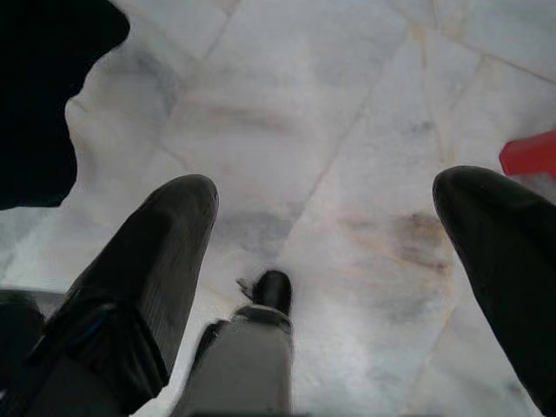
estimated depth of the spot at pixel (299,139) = 25.0 in
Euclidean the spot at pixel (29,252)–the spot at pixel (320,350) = 22.2 in
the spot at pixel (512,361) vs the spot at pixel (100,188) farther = the spot at pixel (100,188)
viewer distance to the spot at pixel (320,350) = 24.3 in
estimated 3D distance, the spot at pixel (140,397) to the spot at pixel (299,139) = 23.3 in
